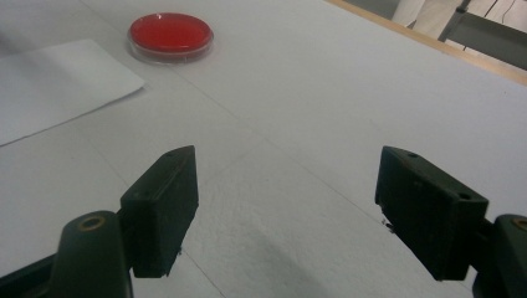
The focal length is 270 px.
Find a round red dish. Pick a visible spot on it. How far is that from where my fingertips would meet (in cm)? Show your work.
Where the fingertips would meet: pixel (284, 164), depth ~ 11.2 cm
Round red dish: pixel (170, 35), depth ~ 25.7 cm
Forward = object depth - fingertip depth = 25.7 - 11.2 = 14.5 cm
Right of the fingertips ~ -9.7 cm
Down from the fingertips ~ -11.5 cm
Total distance = sqrt(forward**2 + right**2 + down**2) = sqrt(14.5**2 + (-9.7)**2 + (-11.5)**2) = 20.9 cm
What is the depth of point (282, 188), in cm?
17.2
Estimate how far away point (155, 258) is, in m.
0.067
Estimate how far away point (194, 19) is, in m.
0.279
